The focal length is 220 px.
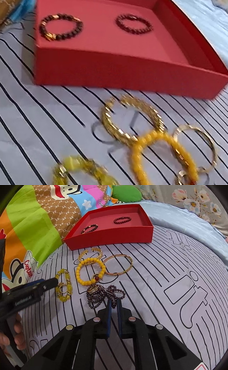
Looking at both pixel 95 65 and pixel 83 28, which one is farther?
pixel 83 28

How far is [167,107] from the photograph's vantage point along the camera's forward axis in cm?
24.0

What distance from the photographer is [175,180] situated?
0.168 meters

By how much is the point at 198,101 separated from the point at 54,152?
211 millimetres

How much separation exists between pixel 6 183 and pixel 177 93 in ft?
0.702

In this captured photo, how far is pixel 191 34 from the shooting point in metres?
0.337

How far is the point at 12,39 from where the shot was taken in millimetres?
248

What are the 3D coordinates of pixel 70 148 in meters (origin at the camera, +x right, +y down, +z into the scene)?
(-0.032, 0.042, 0.155)

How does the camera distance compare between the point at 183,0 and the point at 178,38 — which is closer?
the point at 178,38

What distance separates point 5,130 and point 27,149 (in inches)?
0.95

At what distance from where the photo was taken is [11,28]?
0.894 feet

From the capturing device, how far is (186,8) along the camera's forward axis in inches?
26.13

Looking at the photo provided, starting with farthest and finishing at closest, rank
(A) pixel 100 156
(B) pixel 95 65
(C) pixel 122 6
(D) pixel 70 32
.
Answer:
(C) pixel 122 6, (D) pixel 70 32, (B) pixel 95 65, (A) pixel 100 156

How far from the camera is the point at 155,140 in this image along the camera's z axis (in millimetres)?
182

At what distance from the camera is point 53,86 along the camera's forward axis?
0.668 ft

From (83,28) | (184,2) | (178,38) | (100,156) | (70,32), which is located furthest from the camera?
(184,2)

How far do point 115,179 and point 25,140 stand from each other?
0.073 m

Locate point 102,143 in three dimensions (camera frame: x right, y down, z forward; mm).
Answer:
(-9, 41, 170)

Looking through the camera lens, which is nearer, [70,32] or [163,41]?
[70,32]

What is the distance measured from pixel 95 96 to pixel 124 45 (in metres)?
0.117

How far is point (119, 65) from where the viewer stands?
0.673 feet

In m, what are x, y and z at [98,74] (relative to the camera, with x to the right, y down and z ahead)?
(-0.014, -0.017, 0.209)

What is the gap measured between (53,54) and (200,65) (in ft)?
0.756
